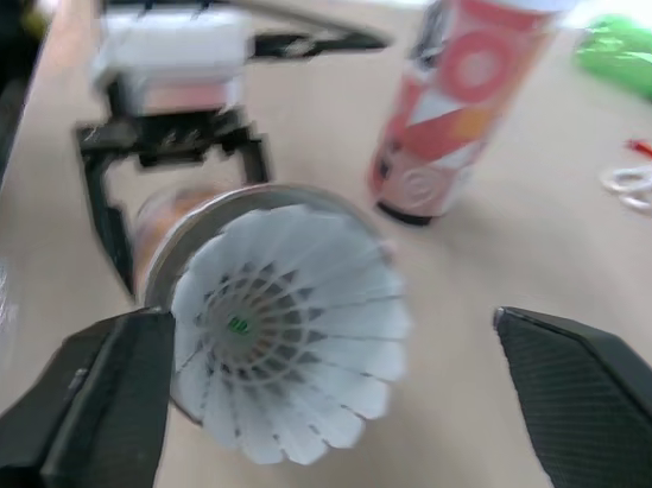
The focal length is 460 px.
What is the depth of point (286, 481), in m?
0.20
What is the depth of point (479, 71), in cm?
25.0
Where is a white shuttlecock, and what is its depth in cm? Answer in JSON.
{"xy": [287, 308], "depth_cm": 15.7}
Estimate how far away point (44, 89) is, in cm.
36.2
